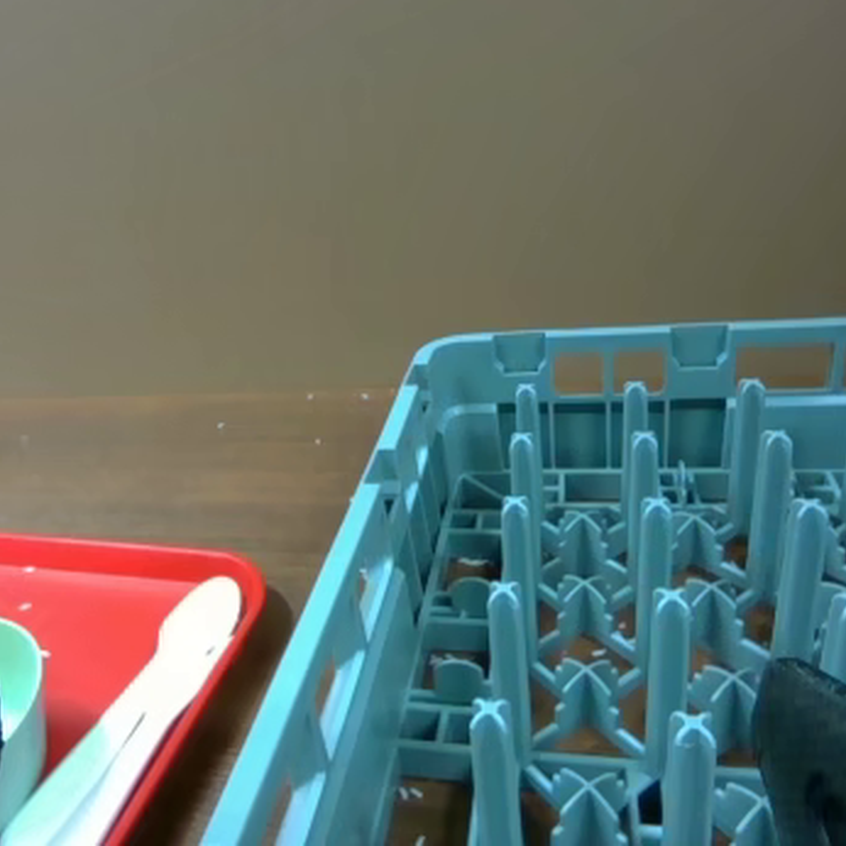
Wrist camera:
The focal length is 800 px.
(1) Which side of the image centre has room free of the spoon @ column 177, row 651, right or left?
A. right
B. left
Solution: A.
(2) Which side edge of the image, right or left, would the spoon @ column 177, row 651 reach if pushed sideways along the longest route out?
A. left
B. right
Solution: B.
